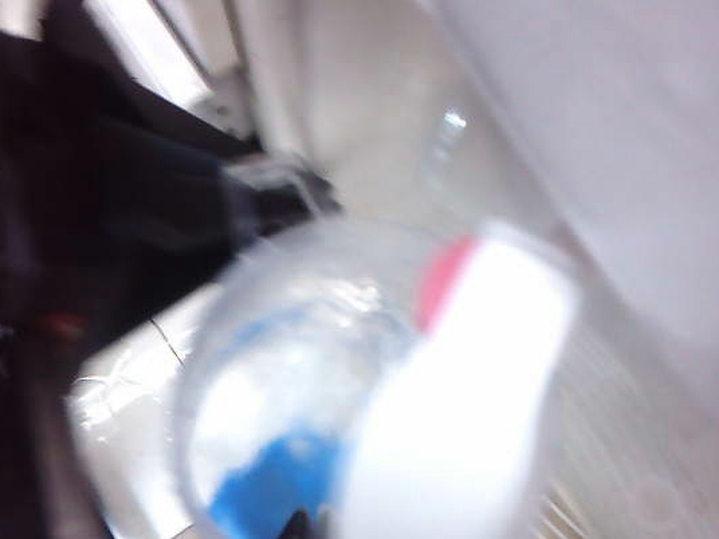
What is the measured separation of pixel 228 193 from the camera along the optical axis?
0.14m

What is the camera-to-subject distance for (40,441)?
4.03 inches

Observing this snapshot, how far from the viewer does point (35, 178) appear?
0.10 metres

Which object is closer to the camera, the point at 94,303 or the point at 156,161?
the point at 94,303

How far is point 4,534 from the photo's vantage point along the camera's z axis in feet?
0.30

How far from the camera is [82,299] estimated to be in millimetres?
105

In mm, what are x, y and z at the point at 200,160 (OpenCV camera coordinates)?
(-36, -25, 140)

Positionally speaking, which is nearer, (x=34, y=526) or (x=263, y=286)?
(x=34, y=526)

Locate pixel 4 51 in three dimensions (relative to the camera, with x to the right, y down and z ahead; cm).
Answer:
(-6.7, -4.1, 11.7)

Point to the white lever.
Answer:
(458, 423)

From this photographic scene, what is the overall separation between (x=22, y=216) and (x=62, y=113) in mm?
33

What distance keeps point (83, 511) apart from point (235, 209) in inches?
2.74

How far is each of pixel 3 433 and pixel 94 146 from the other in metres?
0.05

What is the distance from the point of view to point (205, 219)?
0.439 feet

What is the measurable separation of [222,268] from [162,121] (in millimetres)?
37

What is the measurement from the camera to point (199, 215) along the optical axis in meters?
0.13

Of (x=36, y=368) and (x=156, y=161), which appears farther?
(x=156, y=161)

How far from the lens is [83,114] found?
12.4 centimetres
